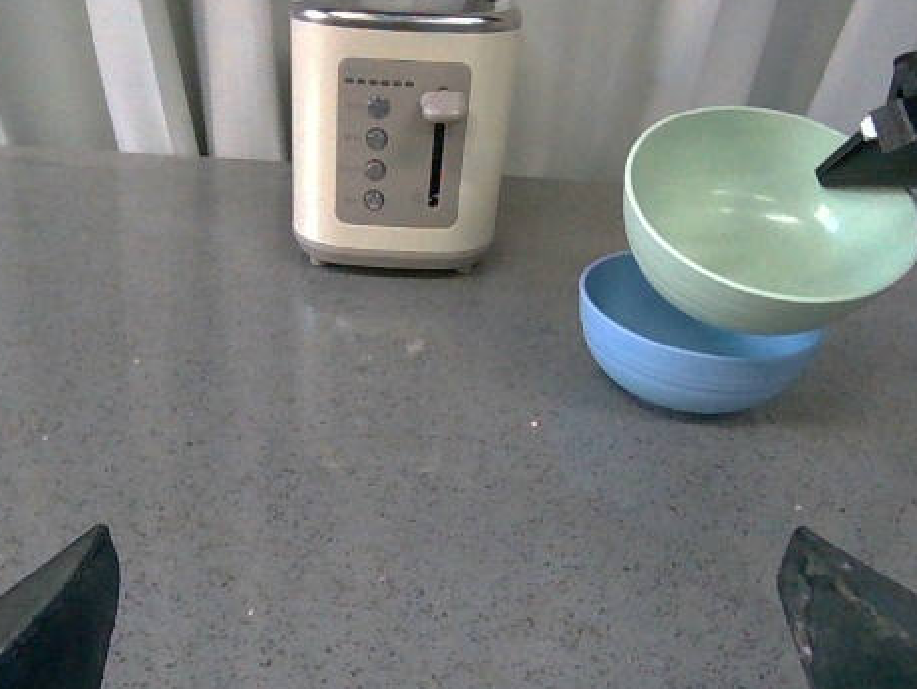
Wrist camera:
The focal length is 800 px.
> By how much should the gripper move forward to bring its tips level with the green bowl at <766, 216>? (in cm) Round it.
~36 centimetres.
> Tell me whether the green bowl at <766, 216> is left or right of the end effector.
Right.
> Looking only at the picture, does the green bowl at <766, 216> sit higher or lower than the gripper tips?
Higher.
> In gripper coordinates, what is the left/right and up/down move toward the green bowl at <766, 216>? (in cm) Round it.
Right: 22 centimetres, then down: 7 centimetres.
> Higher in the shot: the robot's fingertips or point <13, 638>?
The robot's fingertips.
